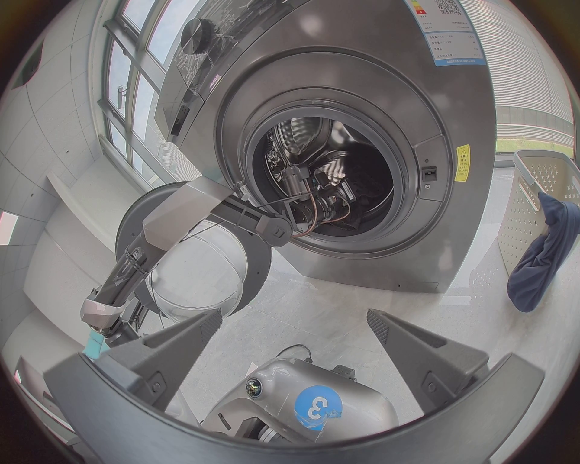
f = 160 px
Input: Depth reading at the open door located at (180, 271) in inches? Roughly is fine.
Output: 14 in.
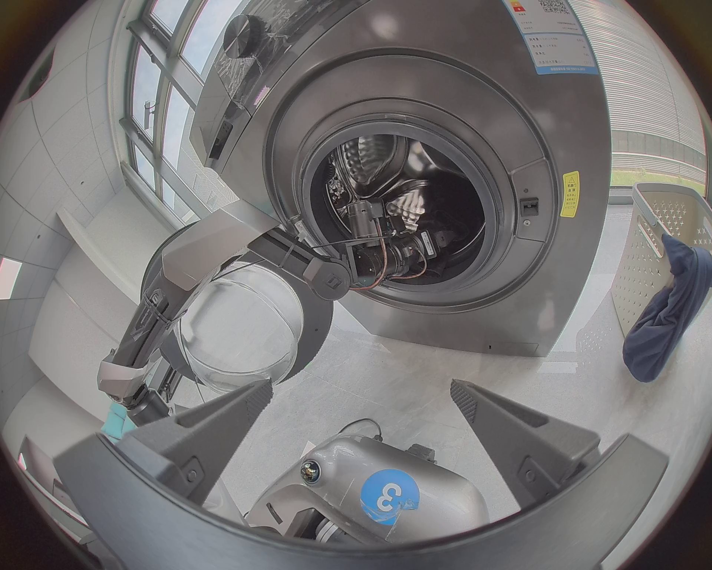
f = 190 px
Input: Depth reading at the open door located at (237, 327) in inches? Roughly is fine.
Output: 14 in.
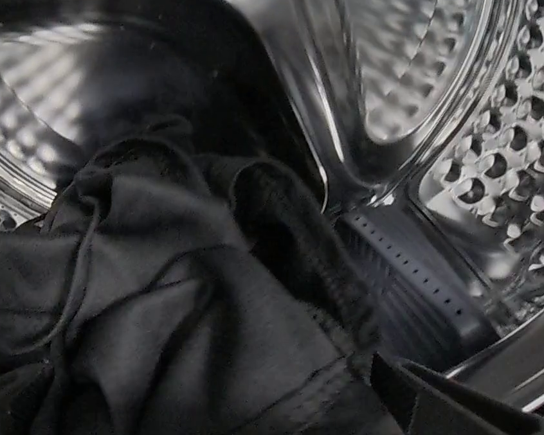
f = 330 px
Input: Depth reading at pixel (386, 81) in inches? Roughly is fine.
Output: 10 in.
